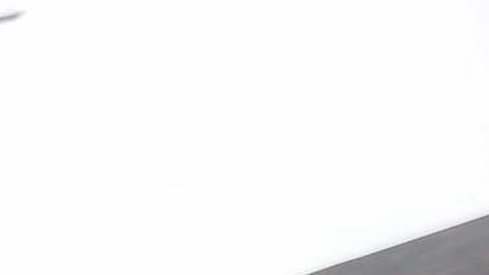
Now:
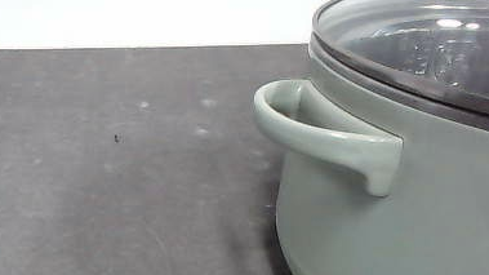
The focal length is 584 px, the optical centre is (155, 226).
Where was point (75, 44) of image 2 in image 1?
out of view
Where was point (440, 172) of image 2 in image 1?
out of view
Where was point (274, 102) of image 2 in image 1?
out of view
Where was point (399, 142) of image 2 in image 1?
out of view
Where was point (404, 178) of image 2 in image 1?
out of view
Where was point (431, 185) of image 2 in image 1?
out of view
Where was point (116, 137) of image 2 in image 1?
out of view
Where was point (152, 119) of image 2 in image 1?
out of view
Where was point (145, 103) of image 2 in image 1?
out of view
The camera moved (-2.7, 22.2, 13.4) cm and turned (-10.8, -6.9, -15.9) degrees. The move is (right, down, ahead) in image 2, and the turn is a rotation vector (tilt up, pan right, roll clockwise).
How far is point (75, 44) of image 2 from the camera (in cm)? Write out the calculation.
In image 1: out of view, so can't triangulate
Estimated depth ≈ 74.7 cm
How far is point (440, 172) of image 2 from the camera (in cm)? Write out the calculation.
In image 1: out of view, so can't triangulate
Estimated depth ≈ 21.0 cm
